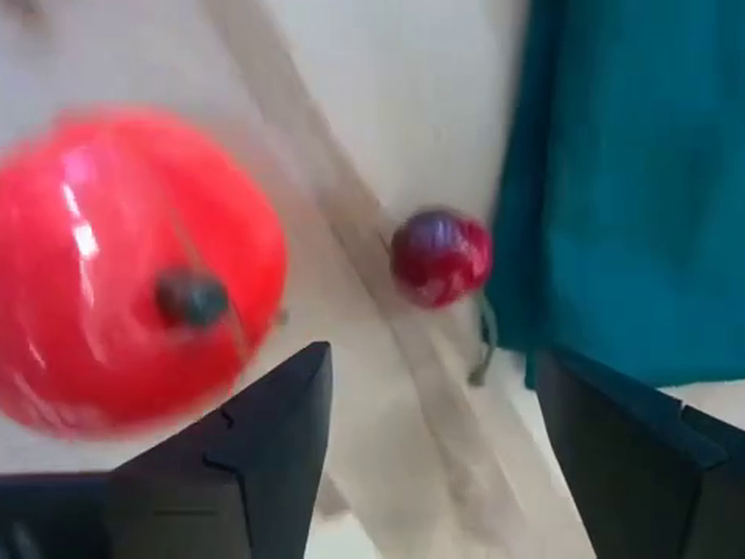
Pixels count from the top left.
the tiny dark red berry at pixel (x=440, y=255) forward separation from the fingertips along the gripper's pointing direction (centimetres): 1
